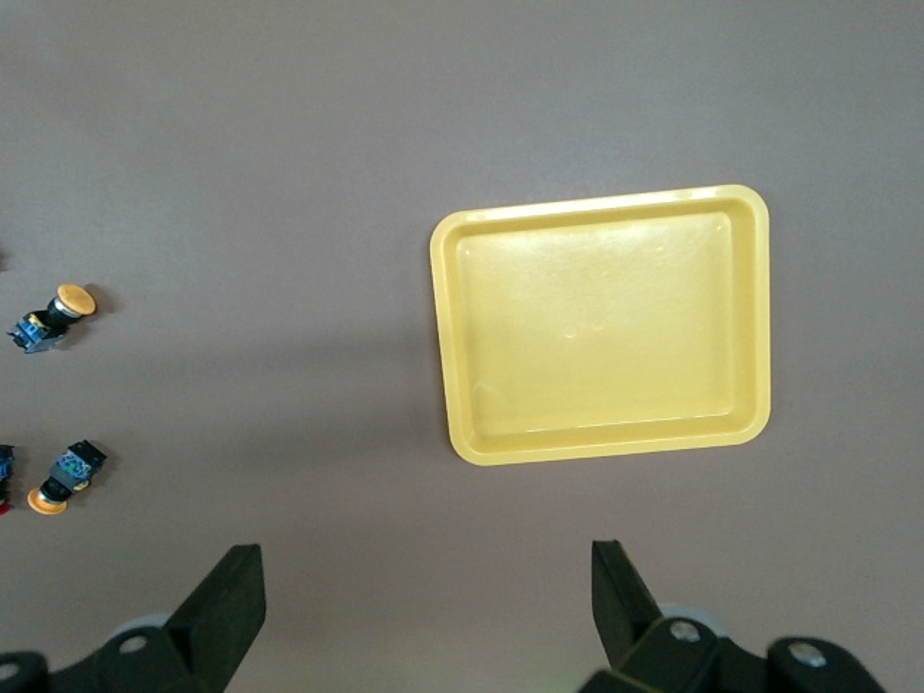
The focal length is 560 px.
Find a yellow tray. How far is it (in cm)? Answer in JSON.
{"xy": [599, 325], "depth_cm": 59.0}
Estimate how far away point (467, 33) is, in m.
0.545
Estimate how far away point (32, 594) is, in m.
0.663
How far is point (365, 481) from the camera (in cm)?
62.7
